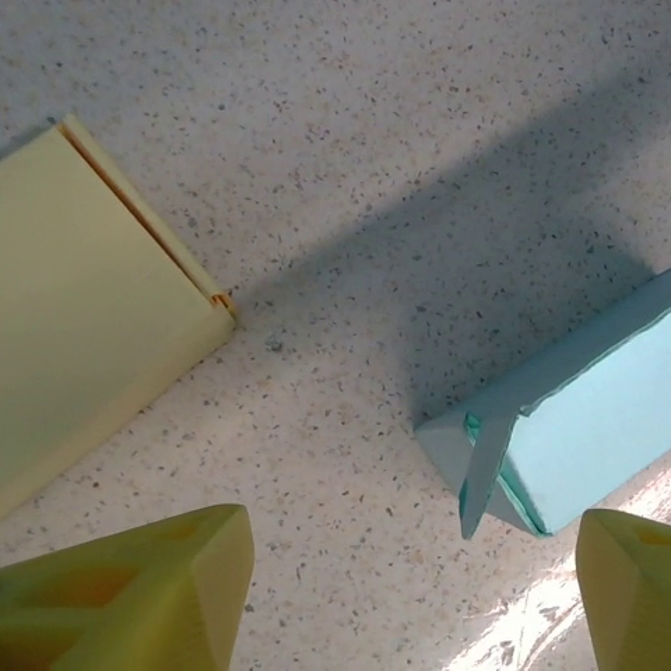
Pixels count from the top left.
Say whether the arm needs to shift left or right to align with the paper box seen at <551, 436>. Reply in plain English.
Measured against the claw, the paper box seen at <551, 436> lies right.

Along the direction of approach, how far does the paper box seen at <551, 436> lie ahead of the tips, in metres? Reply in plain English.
Projected onto the approach axis, the distance from the fingertips to the paper box seen at <551, 436> comes to 0.063 m.

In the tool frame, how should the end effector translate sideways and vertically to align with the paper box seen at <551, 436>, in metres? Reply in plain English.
To center the paper box seen at <551, 436> on the tool axis, the gripper moves 0.040 m to the right and 0.027 m down.

